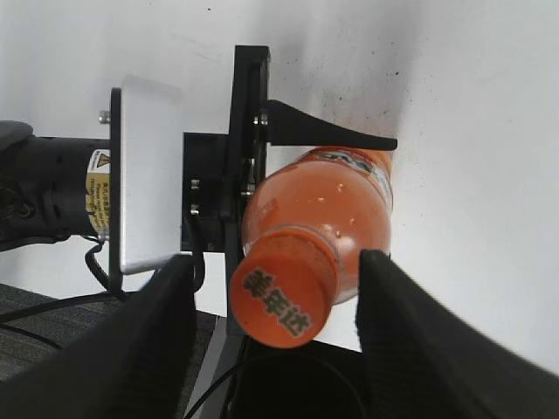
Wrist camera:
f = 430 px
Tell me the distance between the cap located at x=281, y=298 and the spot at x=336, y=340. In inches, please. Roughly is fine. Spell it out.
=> Eleven inches
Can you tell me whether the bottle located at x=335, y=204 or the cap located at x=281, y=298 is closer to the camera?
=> The cap
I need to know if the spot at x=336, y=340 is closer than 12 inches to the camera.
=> No
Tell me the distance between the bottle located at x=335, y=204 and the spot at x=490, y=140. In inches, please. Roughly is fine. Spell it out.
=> Nine inches
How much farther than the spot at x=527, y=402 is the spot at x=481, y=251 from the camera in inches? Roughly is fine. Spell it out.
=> Eleven inches
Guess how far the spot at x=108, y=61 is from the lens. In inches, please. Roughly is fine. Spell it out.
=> Fifteen inches
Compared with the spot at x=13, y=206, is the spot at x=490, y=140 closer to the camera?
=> No
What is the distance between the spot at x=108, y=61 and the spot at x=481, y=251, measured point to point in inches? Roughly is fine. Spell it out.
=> Fourteen inches
